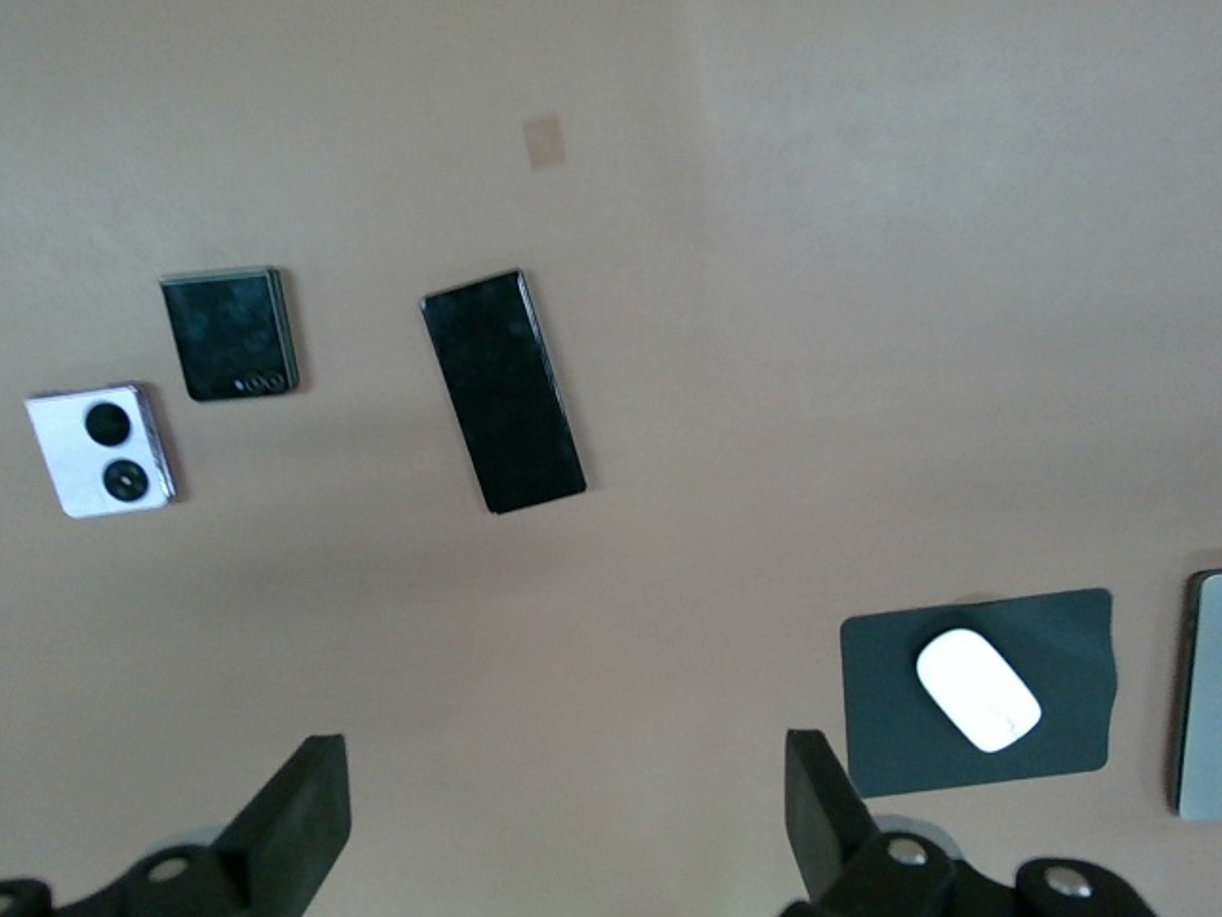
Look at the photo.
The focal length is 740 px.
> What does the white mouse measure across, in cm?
5.8
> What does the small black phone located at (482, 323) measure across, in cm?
7.1
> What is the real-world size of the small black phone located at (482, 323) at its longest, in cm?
15.5
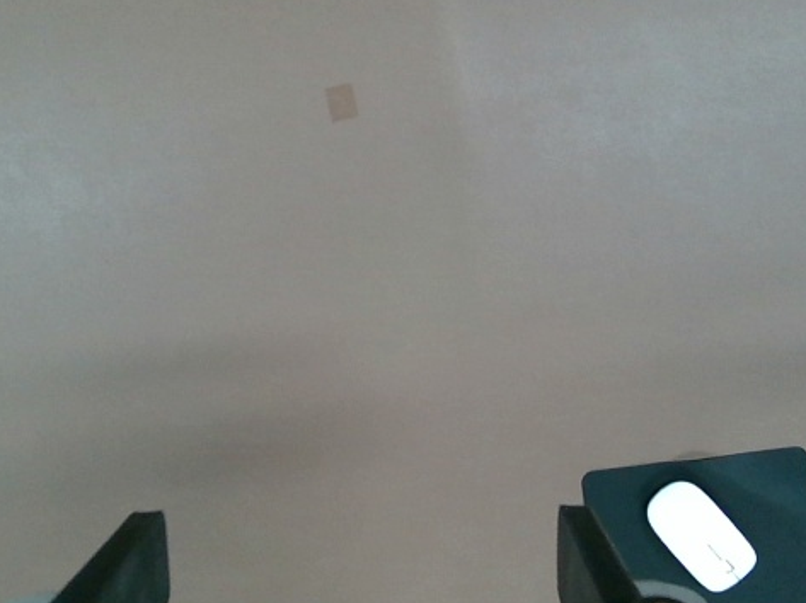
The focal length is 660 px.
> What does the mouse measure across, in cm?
5.8
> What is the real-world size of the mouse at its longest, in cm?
11.2
